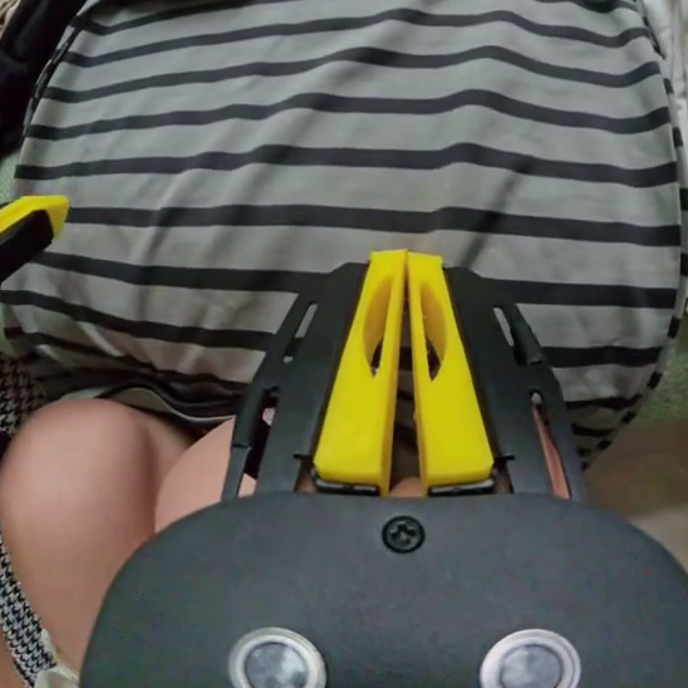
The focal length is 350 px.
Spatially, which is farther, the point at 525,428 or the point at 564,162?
the point at 564,162

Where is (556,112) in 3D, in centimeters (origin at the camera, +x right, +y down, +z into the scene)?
(11.6, -12.6, 13.9)

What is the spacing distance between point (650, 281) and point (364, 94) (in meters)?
0.191

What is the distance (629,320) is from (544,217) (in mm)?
73

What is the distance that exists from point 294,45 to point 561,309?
0.745ft

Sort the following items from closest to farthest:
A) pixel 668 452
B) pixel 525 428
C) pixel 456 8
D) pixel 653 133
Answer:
pixel 525 428, pixel 653 133, pixel 456 8, pixel 668 452

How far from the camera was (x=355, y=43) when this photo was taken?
16.0 cm

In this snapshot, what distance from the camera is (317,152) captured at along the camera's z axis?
17.0 centimetres

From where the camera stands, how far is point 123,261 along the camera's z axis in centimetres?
20.1

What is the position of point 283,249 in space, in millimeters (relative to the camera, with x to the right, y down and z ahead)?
(-33, -48, 177)

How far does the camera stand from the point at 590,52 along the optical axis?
12.5cm

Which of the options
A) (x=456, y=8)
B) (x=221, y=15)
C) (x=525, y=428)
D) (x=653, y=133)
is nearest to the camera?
(x=525, y=428)

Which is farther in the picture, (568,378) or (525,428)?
(568,378)

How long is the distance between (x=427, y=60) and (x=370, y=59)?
1.35 inches

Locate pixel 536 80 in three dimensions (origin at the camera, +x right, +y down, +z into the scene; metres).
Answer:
(0.107, -0.148, 0.140)

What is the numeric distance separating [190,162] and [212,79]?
6.1cm

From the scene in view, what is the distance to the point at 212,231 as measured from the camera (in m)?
0.183

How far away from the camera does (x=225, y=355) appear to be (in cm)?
20.0

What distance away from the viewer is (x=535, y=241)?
0.154 meters

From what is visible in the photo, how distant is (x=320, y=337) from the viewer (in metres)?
0.089

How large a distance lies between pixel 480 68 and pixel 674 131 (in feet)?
0.400

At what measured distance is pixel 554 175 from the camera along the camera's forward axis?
0.474ft

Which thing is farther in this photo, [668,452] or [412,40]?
[668,452]
